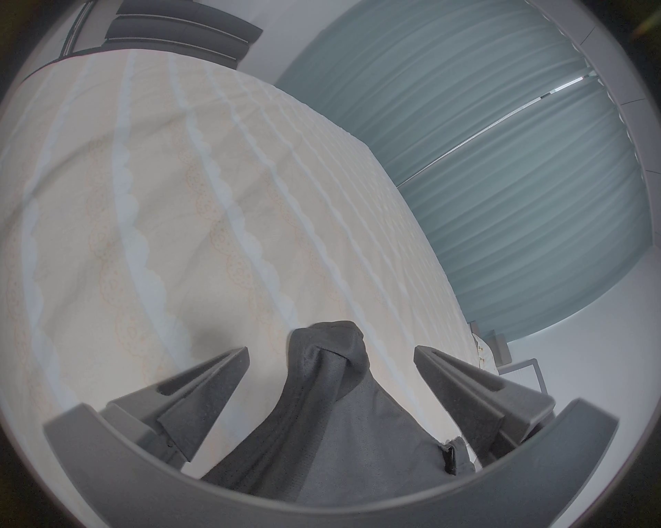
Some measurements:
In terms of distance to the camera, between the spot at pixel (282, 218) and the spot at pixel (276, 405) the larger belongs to the spot at pixel (282, 218).
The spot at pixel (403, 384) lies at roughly 19.1 centimeters from the camera.
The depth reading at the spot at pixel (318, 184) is 25.6 centimeters.
